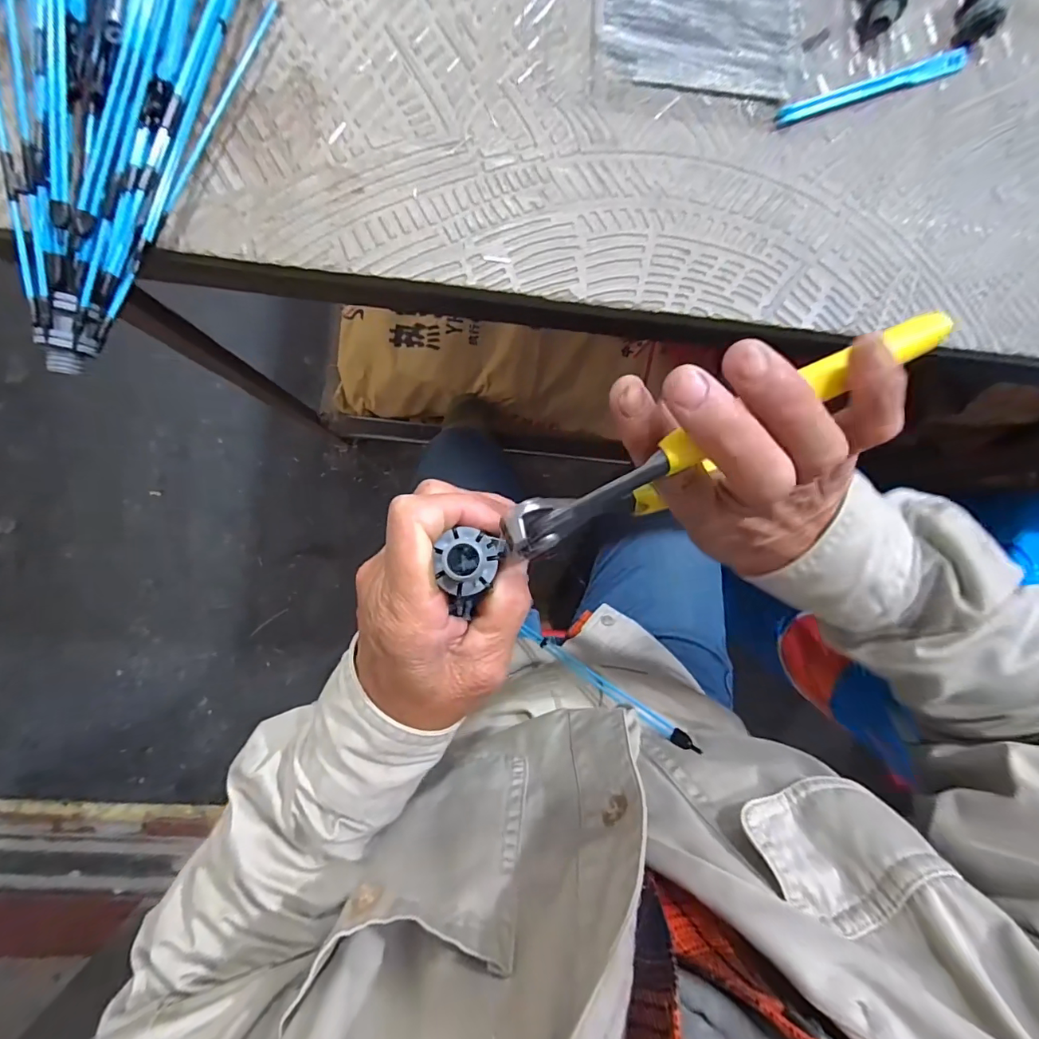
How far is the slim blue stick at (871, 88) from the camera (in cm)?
30.9
